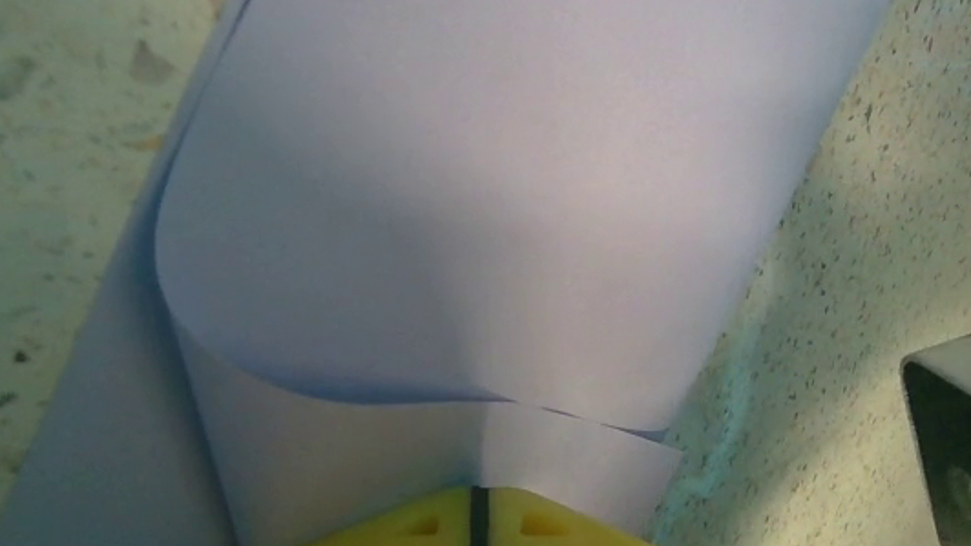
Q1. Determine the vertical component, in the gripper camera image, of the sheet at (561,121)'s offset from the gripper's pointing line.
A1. 2.0 inches up.

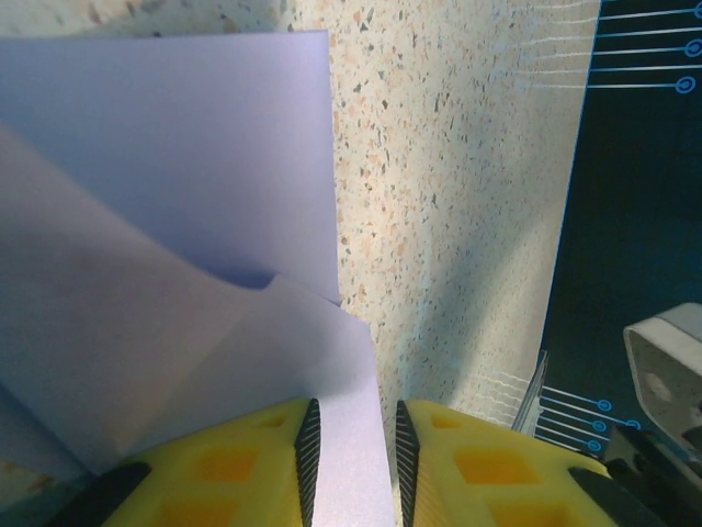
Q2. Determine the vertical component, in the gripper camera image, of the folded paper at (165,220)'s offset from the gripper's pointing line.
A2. 1.9 inches up.

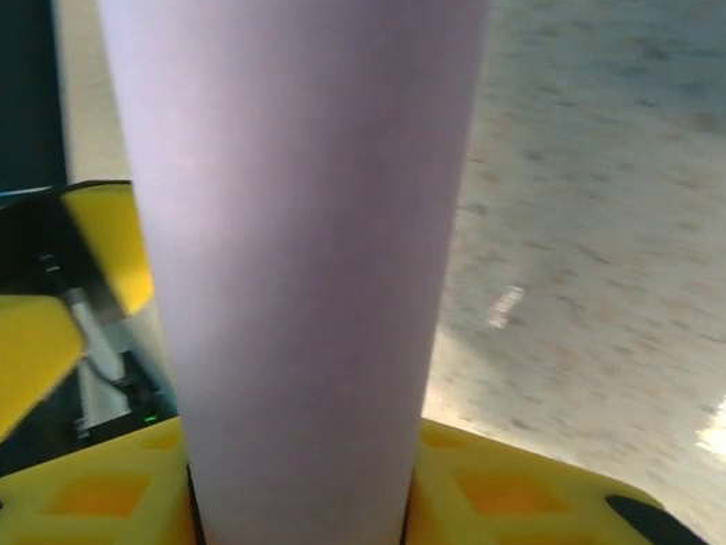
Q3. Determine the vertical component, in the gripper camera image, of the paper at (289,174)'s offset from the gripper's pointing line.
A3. 2.2 inches up.

